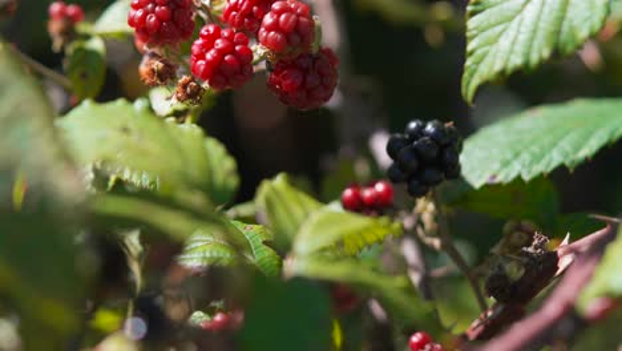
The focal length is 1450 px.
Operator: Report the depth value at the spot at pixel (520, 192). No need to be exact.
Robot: 0.39 m
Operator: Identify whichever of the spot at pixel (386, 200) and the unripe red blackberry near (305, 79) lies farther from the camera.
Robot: The spot at pixel (386, 200)
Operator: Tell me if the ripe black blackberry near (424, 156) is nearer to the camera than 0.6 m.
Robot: Yes
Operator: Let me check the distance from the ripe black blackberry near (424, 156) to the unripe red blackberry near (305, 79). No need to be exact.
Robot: 0.05 m
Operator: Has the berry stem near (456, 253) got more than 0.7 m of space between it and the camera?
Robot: No
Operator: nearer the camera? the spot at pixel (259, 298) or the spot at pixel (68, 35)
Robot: The spot at pixel (259, 298)
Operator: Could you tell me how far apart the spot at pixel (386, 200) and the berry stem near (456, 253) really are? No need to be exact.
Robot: 0.04 m
